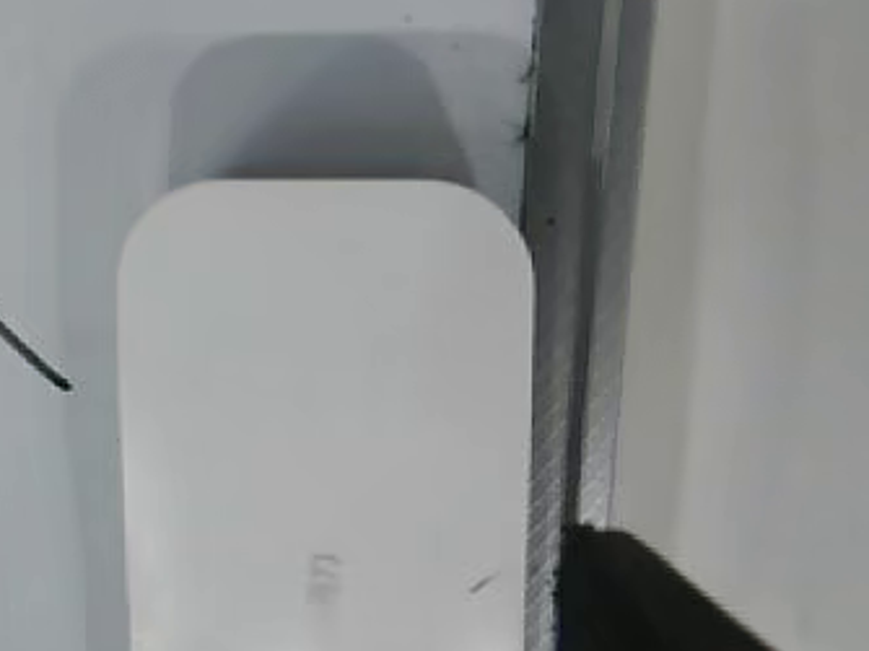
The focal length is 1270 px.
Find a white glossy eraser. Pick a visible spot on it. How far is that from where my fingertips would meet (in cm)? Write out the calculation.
Where the fingertips would meet: at (245, 616), depth ≈ 12.1 cm
White glossy eraser: at (330, 333), depth ≈ 18.2 cm
Ahead = object depth - fingertip depth = 18.2 - 12.1 = 6.1 cm
Right of the fingertips ≈ 1.2 cm
Down from the fingertips ≈ -2.8 cm
Distance = √(ahead² + right² + down²) = √(6.1² + 1.2² + (-2.8)²) = 6.8 cm
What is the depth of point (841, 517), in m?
0.219
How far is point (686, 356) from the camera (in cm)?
21.5
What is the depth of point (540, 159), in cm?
20.0
